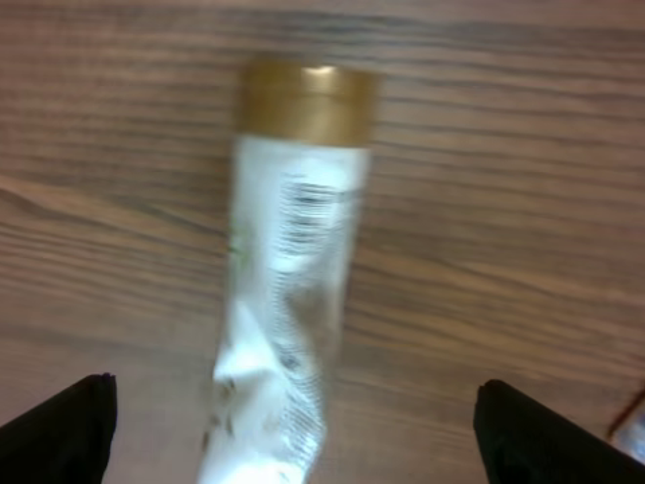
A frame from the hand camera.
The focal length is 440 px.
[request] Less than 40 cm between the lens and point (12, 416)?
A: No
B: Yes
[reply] B
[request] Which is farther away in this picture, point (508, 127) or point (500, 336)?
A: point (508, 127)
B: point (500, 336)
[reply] B
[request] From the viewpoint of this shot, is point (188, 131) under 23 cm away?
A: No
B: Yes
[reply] B
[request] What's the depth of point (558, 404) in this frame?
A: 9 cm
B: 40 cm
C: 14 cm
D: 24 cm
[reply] D
